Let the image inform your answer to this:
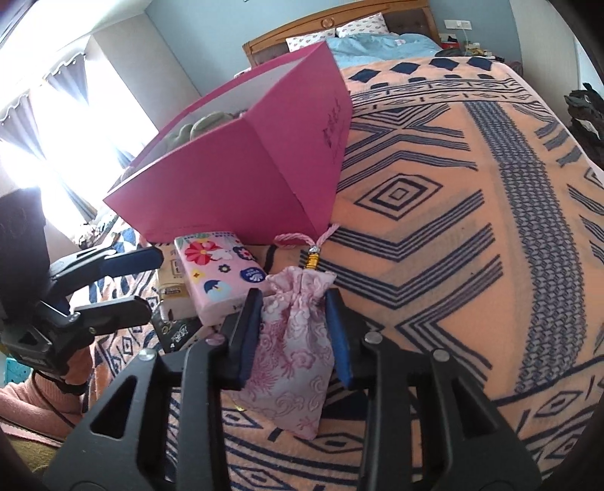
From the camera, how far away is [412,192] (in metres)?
0.16

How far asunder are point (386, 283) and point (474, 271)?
0.190 ft

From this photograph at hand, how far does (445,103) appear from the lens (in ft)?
0.69

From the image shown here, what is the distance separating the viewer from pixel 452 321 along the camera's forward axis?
0.10 meters

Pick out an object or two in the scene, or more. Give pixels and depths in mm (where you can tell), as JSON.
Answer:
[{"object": "twisted pink cord", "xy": [298, 238]}, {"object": "blanket", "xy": [433, 234], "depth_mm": 134}]

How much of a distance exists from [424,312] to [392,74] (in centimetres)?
39.5

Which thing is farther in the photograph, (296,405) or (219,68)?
(219,68)

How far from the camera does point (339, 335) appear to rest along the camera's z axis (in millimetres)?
86

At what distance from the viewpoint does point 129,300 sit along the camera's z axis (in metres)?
0.10

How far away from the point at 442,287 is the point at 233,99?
38.1 cm

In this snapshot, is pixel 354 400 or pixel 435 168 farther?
pixel 435 168

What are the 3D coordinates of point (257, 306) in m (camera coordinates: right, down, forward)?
(-0.017, 0.033, 0.106)

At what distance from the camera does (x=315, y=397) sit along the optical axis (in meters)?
0.09

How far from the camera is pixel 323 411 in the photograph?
9.9 cm

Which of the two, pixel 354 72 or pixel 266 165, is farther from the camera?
pixel 354 72

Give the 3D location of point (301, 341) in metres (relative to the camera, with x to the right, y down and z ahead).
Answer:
(0.004, 0.050, 0.102)

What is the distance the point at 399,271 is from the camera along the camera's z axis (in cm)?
13.2

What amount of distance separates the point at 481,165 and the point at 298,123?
156 mm
